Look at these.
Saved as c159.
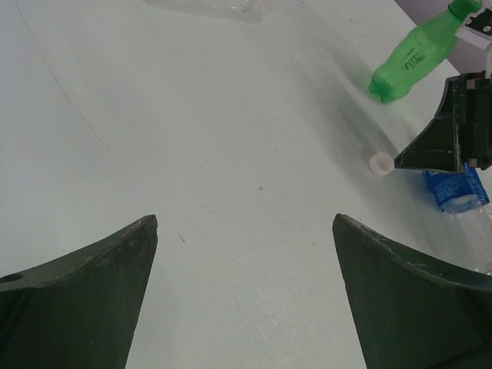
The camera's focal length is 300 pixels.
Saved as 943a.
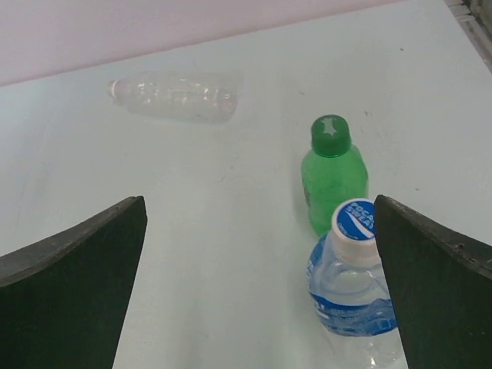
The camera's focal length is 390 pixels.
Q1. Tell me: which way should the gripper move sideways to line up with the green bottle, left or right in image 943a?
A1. Right.

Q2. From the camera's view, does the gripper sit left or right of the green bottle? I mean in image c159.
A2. Left.

